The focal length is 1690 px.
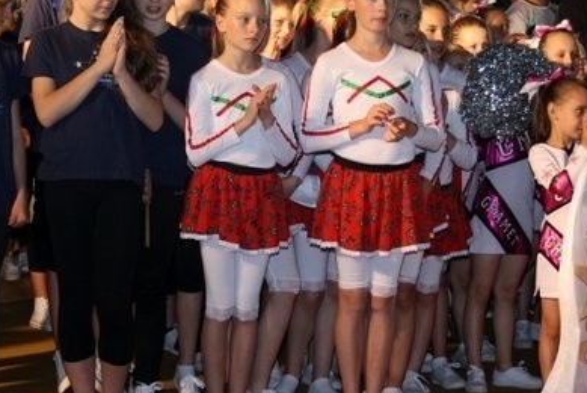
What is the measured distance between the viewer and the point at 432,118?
6.33 meters

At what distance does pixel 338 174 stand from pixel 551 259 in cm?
103

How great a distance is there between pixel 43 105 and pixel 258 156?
2.72ft

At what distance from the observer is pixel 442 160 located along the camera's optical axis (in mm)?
6846

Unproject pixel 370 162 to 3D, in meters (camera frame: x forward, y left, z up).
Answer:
(6.28, -0.29, 0.13)

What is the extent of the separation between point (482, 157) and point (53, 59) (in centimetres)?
232

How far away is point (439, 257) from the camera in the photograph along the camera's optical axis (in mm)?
7033

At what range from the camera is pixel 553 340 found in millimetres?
6910

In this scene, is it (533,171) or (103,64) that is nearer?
(103,64)

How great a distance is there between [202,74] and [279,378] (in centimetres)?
158

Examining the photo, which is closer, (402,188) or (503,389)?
(402,188)

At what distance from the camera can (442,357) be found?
7599 mm

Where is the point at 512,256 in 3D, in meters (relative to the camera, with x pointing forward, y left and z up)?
(7.44, -0.96, -0.26)

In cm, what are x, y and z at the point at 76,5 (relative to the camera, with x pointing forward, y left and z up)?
(614, 79, 70)

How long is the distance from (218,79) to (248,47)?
16 cm

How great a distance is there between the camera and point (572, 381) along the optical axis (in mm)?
6492

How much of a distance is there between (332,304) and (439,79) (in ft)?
3.39

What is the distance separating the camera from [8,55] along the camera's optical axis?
249 inches

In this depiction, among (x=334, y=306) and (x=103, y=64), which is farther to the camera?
(x=334, y=306)

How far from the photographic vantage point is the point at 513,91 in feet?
23.5

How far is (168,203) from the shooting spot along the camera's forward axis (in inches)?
257
